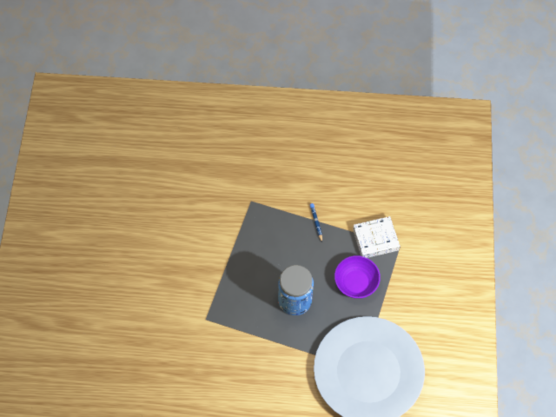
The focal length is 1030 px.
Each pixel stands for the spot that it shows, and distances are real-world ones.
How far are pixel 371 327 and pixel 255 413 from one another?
33.0 cm

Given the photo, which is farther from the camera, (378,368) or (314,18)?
(314,18)

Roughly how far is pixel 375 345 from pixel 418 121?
0.61 m

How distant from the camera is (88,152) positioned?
2.58 m

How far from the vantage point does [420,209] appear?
99.14 inches

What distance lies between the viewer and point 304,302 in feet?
7.64

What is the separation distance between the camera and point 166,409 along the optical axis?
2303 millimetres

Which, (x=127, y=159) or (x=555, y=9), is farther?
(x=555, y=9)

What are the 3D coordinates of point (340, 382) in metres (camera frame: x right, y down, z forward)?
(0.142, 0.393, 2.326)

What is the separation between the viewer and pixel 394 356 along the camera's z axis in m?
2.35

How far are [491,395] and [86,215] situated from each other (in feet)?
3.43

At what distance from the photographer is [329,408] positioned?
2.31 metres

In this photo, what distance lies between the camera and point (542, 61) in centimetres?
341.8

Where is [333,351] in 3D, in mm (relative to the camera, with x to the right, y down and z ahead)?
(126, 326, 2350)

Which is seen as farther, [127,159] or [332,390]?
[127,159]

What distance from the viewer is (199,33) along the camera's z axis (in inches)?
136.28

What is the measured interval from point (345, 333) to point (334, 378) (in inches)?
4.24
